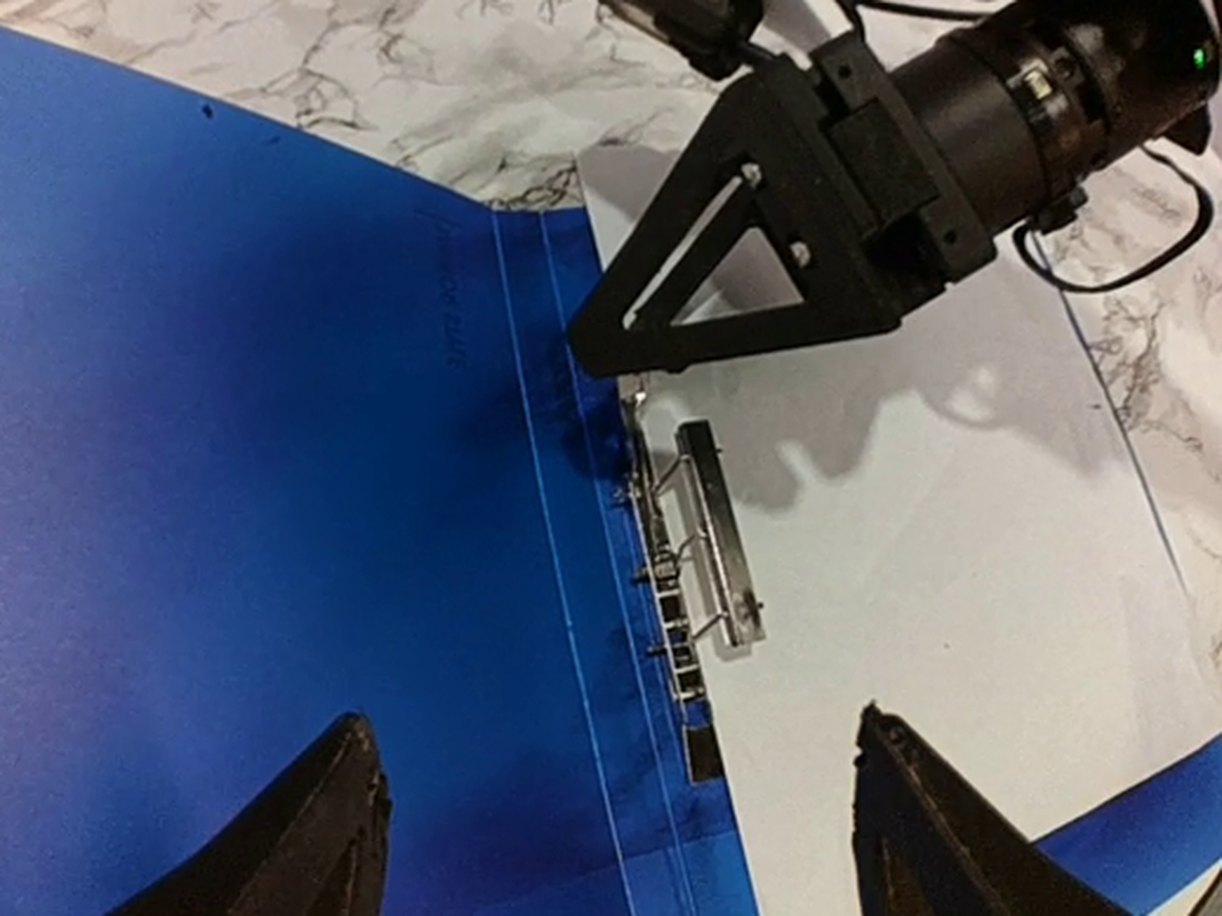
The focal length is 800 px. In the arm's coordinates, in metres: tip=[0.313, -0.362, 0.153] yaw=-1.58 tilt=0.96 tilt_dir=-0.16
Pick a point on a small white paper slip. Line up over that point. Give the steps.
Small white paper slip: pixel (961, 561)
Going straight down, the gripper lands at: (516, 758)
Offset right in the image ≈ 0.151 m
Offset up in the image ≈ 0.063 m
Image right, in the arm's axes = (cos(yaw), sin(yaw)) = (cos(-1.58), sin(-1.58)) = (-0.009, -1.000)
Image up, in the arm's axes = (-sin(yaw), cos(yaw)) = (1.000, -0.009)
Move = offset right · image right + offset up · image up = 0.151 · (-0.009, -1.000) + 0.063 · (1.000, -0.009) = (0.062, -0.152) m
Target = tip + move = (0.313, -0.362) + (0.062, -0.152) = (0.375, -0.514) m
Distance to move = √(0.062² + (-0.152)²) = 0.164 m
Lined up before the move (within 0.02 m)? 0.164 ≥ 0.02, so no
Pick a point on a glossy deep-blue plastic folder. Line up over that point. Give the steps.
Glossy deep-blue plastic folder: pixel (250, 455)
Going straight down, the gripper lands at: (516, 758)
Offset right in the image ≈ -0.089 m
Offset up in the image ≈ 0.083 m
Image right, in the arm's axes = (cos(yaw), sin(yaw)) = (cos(-1.58), sin(-1.58)) = (-0.009, -1.000)
Image up, in the arm's axes = (-sin(yaw), cos(yaw)) = (1.000, -0.009)
Move = offset right · image right + offset up · image up = -0.089 · (-0.009, -1.000) + 0.083 · (1.000, -0.009) = (0.084, 0.088) m
Target = tip + move = (0.313, -0.362) + (0.084, 0.088) = (0.397, -0.274) m
Distance to move = √(0.084² + 0.088²) = 0.122 m
Lined up before the move (within 0.02 m)? 0.122 ≥ 0.02, so no
